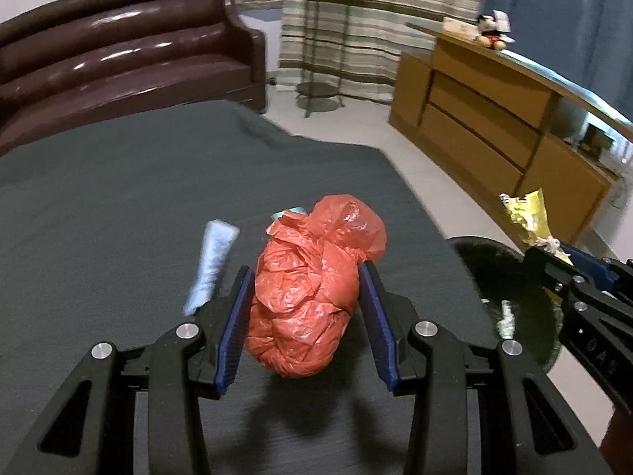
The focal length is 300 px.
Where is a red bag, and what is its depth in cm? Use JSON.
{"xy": [305, 301], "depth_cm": 10.2}
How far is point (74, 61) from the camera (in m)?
1.25
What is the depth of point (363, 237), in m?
0.13
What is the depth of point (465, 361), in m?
0.06
